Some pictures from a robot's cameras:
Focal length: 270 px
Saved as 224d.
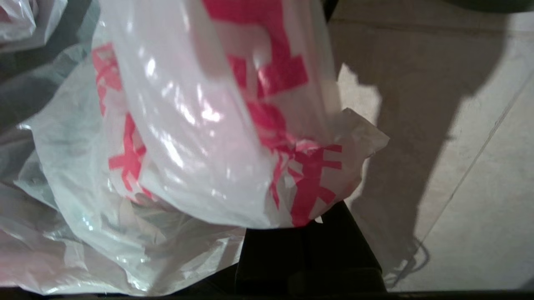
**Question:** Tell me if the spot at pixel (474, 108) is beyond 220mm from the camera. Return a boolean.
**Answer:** True

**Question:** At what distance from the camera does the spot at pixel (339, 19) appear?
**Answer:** 286mm

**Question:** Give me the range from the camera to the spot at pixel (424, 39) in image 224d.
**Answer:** 269mm

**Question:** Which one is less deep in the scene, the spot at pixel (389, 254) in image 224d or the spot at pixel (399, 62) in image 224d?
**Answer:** The spot at pixel (399, 62) in image 224d

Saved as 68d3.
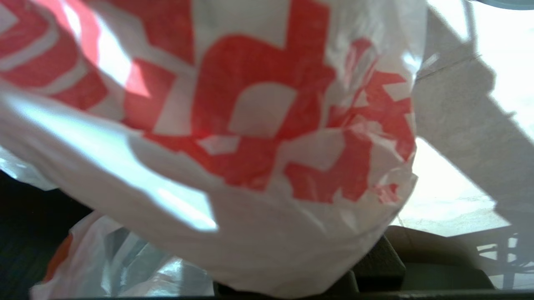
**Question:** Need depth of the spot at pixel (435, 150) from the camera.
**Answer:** 367mm

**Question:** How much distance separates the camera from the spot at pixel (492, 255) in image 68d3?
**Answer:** 502mm

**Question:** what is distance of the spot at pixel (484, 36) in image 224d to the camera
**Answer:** 251mm

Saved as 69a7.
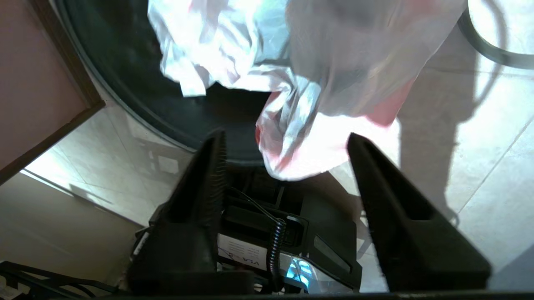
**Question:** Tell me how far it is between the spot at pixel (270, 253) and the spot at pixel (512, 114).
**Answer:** 465mm

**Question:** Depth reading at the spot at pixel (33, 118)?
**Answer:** 627mm

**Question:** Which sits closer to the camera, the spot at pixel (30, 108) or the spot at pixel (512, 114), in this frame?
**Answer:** The spot at pixel (512, 114)

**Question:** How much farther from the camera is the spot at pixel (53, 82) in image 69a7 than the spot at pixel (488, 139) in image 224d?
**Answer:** 360mm

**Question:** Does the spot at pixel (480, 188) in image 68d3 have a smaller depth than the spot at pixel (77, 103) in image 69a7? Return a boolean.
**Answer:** True

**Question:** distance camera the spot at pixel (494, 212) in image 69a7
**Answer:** 540mm

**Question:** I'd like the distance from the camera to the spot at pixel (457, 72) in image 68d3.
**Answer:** 293mm

